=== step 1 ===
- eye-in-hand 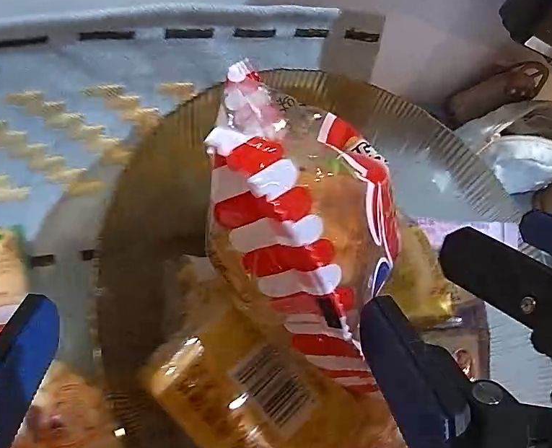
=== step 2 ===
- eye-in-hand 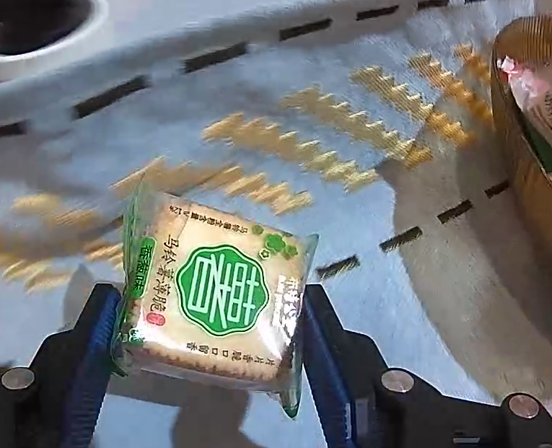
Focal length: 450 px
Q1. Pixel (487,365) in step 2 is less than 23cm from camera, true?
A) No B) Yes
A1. B

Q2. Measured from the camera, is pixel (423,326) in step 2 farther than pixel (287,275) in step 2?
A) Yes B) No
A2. A

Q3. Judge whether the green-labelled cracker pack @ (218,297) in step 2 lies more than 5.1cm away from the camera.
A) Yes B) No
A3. A

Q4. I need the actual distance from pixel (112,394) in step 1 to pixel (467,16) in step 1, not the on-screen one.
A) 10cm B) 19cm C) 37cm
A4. C

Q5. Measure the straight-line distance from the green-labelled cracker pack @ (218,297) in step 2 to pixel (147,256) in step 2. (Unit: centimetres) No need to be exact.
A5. 2cm

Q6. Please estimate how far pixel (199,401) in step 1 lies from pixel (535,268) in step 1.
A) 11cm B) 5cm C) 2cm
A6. A

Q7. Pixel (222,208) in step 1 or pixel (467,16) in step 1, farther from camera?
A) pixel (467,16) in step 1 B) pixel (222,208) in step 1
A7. A

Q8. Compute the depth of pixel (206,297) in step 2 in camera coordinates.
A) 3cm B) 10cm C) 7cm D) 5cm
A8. B

